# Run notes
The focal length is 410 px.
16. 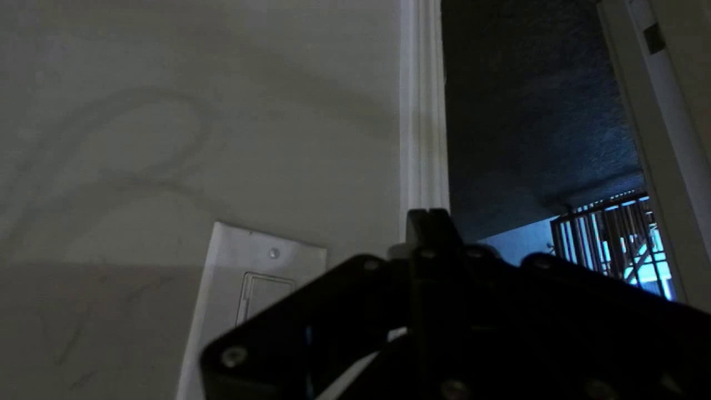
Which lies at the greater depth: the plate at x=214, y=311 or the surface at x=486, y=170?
That would be the surface at x=486, y=170.

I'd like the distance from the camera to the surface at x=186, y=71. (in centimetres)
The depth is 27.7 cm.

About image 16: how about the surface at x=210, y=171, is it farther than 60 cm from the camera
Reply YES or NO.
NO.

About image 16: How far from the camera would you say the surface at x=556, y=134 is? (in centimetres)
Its depth is about 197.7 cm.

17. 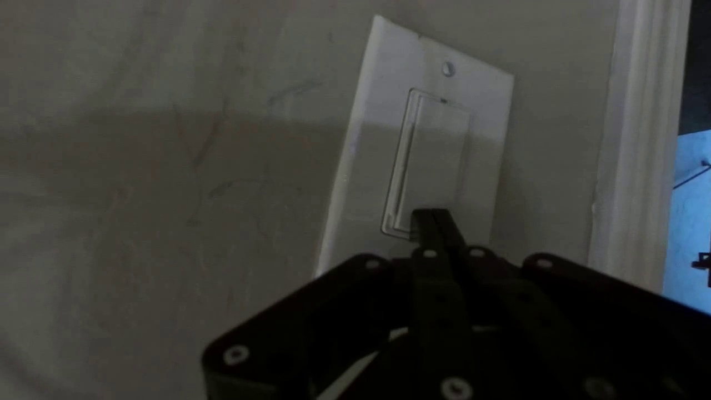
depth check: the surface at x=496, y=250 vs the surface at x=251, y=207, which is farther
The surface at x=496, y=250, it's more distant.

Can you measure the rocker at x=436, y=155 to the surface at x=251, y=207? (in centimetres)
About 9.0 cm apart.

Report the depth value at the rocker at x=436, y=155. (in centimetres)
That's 19.6 cm.

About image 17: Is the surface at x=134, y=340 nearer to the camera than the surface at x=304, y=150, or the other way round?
Going with the surface at x=134, y=340.

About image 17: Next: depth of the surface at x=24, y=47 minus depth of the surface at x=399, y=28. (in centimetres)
Roughly -5.1 cm.

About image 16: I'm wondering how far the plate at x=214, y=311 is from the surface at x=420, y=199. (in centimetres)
Roughly 20.0 cm.

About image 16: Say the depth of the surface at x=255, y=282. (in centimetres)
The camera is 26.1 cm from the surface at x=255, y=282.

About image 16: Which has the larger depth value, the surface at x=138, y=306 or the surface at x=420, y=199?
The surface at x=420, y=199 is farther.

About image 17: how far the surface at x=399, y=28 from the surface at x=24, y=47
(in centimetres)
It's about 14.8 cm.

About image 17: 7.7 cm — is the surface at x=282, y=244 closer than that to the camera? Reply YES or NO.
NO.

